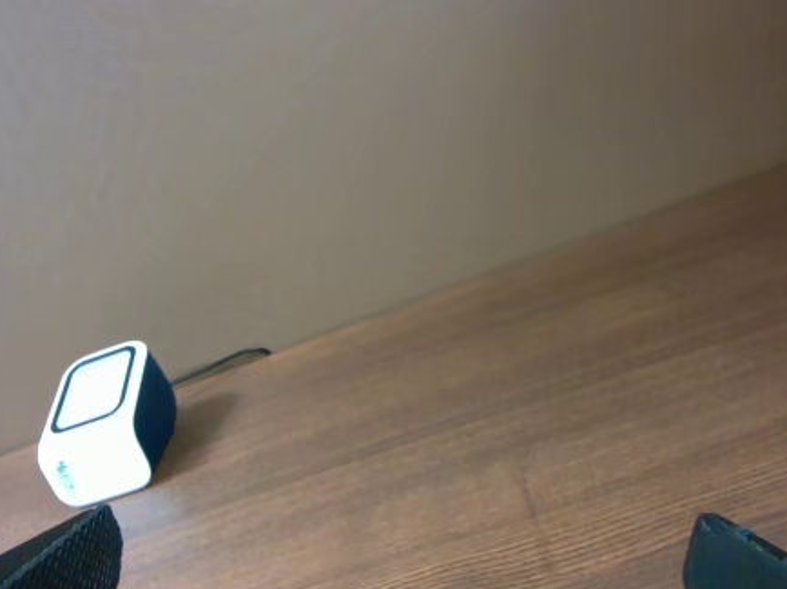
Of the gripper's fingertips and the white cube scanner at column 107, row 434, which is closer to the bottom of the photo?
The gripper's fingertips.
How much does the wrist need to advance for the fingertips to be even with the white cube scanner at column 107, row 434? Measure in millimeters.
Roughly 316 millimeters.
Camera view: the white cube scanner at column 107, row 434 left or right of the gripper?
Left.
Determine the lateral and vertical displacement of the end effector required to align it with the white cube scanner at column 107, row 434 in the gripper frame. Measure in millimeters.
238 millimeters left, 203 millimeters down.
